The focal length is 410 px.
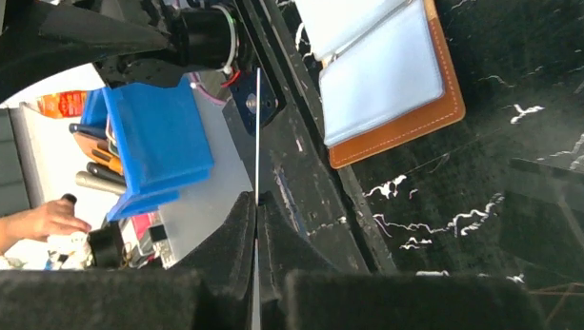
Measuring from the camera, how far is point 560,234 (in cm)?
21.1

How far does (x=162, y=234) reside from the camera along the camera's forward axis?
2.519 feet

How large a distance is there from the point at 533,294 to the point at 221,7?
1.116 ft

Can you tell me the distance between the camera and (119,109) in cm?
46.4

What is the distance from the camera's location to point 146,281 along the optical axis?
33 millimetres

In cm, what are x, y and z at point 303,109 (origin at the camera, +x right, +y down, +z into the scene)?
(0.9, -4.8, 35.9)

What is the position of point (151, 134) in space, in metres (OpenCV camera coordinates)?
(-0.169, -0.036, 0.481)

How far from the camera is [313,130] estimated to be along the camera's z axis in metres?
0.355

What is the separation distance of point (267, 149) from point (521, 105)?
244mm

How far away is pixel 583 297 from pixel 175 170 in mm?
397

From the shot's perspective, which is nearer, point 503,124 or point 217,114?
point 503,124

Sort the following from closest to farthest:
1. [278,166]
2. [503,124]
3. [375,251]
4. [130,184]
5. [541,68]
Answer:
[541,68] → [503,124] → [375,251] → [278,166] → [130,184]

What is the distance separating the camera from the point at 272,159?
405 mm

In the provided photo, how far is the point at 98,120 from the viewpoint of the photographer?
1.873ft

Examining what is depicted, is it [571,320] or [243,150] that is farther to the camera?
[243,150]

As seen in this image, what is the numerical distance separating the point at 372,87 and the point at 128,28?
154mm

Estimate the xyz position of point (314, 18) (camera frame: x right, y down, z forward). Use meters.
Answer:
(0.016, -0.108, 0.300)

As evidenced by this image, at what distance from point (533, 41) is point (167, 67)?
268mm

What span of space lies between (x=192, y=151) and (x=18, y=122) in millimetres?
1976

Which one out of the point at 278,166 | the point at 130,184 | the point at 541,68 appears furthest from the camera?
the point at 130,184

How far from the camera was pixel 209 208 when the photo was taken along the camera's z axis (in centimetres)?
56.5

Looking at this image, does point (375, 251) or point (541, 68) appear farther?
point (375, 251)

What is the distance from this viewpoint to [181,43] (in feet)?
1.168
